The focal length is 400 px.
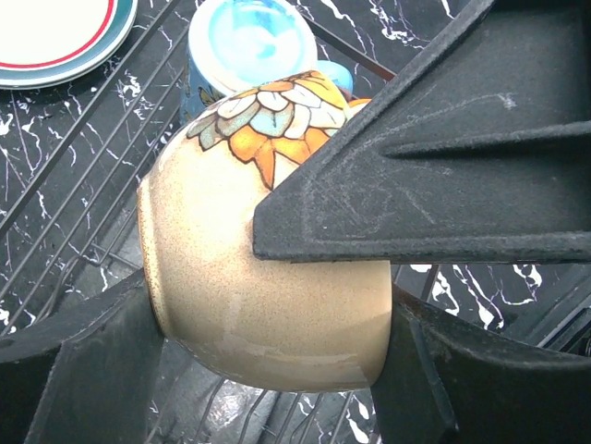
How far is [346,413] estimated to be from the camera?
14.06 inches

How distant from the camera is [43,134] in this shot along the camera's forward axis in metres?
0.329

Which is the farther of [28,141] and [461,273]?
[461,273]

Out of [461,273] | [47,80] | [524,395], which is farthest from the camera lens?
[461,273]

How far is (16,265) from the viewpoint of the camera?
301 millimetres

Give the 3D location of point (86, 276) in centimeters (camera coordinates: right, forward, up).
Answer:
(-17.2, 31.6, -4.5)

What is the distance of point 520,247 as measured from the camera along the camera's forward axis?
0.079 m

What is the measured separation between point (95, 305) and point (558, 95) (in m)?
0.118

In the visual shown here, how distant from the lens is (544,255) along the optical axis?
81mm

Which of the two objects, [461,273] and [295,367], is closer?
[295,367]

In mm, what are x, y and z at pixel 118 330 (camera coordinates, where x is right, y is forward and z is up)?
(-43, 94, -27)

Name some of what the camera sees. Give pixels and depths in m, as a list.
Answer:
- bowl (253,296): 0.097 m
- blue mug (251,42): 0.246 m

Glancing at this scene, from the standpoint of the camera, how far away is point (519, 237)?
8.0 cm

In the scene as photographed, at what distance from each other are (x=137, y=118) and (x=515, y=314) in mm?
430

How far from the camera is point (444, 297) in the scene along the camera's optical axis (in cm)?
41.2

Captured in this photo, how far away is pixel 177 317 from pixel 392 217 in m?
0.061

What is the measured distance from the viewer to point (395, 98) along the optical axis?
90 mm

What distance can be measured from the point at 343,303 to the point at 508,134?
5.2cm
